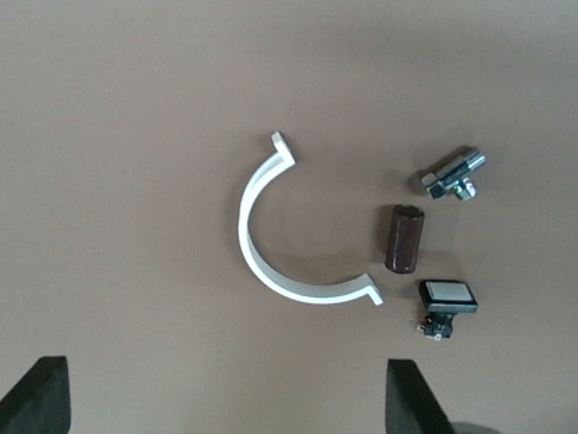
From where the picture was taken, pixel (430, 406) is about 12.8 cm away.
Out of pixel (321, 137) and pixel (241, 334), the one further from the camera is pixel (241, 334).
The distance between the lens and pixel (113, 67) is 45.0 cm.
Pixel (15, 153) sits 47.7 cm from the camera.
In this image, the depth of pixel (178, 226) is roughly 51.8 cm.
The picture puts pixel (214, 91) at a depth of 46.5 cm.
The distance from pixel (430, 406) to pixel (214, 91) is 38.3 cm.
